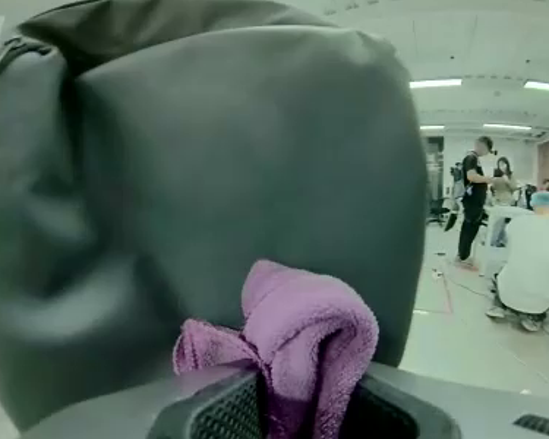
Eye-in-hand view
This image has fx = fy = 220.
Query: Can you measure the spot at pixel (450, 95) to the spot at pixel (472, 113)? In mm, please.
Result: The distance is about 1253 mm.
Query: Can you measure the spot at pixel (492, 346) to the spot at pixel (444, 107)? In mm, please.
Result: The distance is about 5265 mm.
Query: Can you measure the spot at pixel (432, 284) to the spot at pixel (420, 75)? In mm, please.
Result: The distance is about 3371 mm.
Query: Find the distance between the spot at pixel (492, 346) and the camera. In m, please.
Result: Close to 0.919 m.
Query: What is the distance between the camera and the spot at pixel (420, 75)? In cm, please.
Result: Depth: 294.2 cm.
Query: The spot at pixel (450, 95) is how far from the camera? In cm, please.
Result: Around 351.3 cm.
